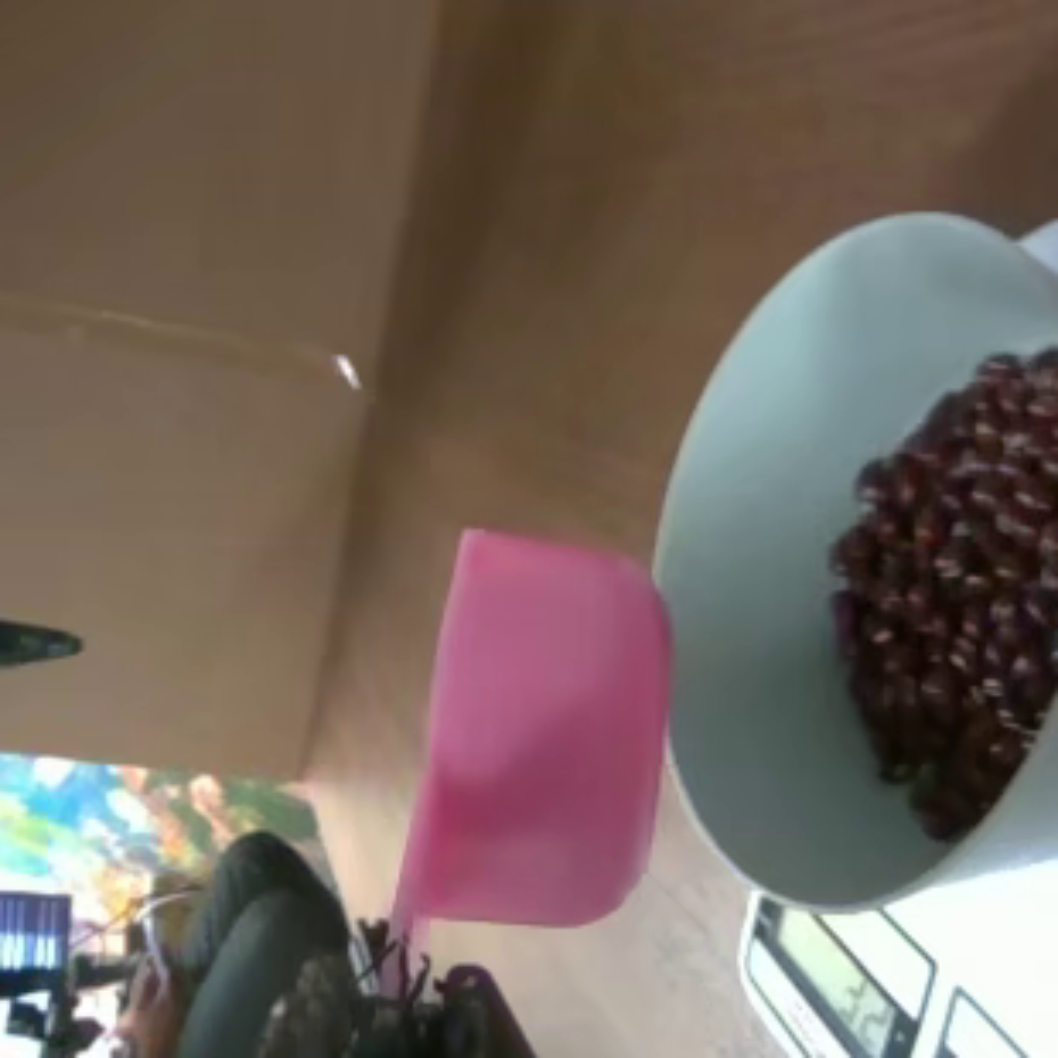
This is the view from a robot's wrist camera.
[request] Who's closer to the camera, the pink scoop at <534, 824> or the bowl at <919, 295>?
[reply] The pink scoop
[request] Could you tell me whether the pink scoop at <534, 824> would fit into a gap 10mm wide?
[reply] No
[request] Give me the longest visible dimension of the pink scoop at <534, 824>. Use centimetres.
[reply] ~3.9cm
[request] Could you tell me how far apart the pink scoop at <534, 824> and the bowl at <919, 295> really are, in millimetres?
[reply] ~150mm
